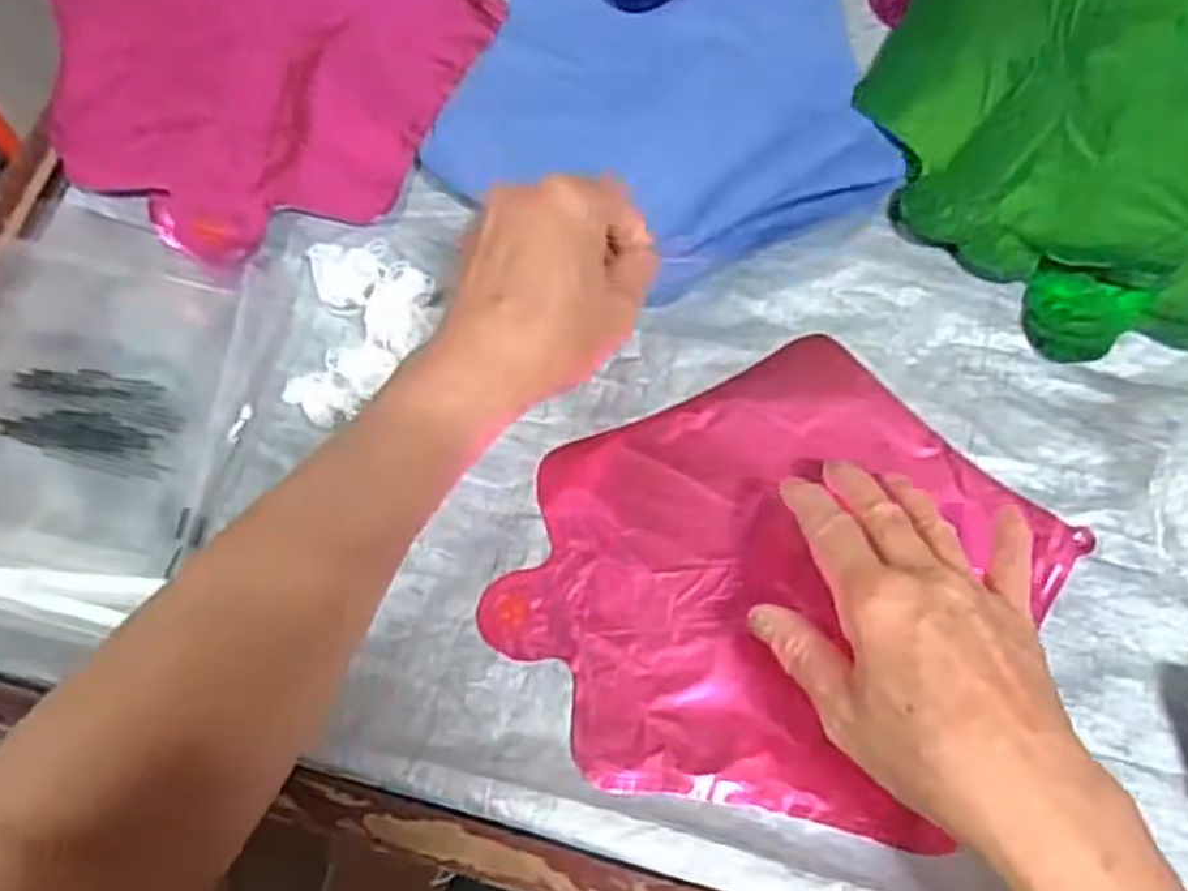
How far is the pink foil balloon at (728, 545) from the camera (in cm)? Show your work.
Opposite edges: (475, 622), (953, 843)
True size ≈ 24.2 cm
Apparent size = √((953 − 475)² + (843 − 622)²) = 527 px
Focal length ≈ 950 px
Depth = focal length × true size / apparent size = 950 × 24.2 / 527 = 43.6 cm
